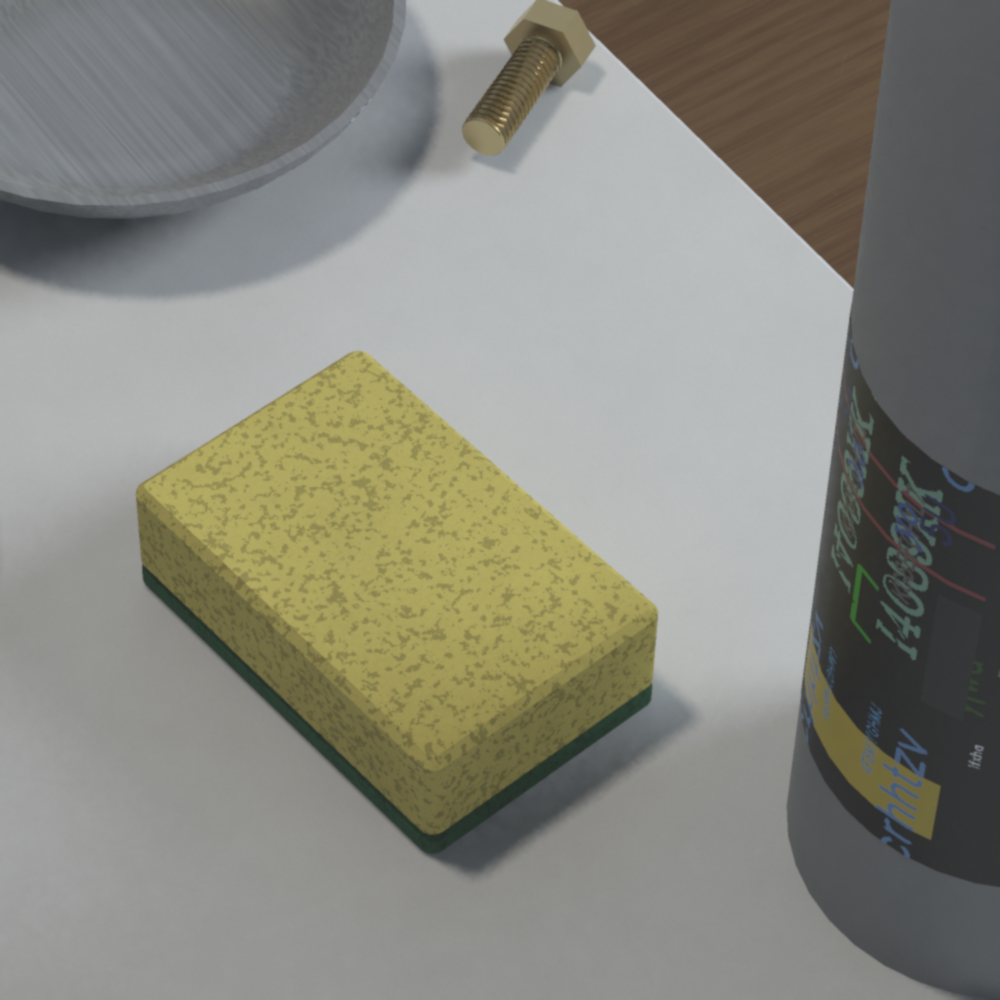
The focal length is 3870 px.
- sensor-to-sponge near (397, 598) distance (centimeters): 82
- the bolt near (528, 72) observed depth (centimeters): 95
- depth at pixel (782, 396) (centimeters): 90
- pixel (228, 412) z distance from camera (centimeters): 89
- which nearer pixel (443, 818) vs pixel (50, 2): pixel (443, 818)
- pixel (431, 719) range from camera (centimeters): 80
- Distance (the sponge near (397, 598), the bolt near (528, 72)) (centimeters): 18
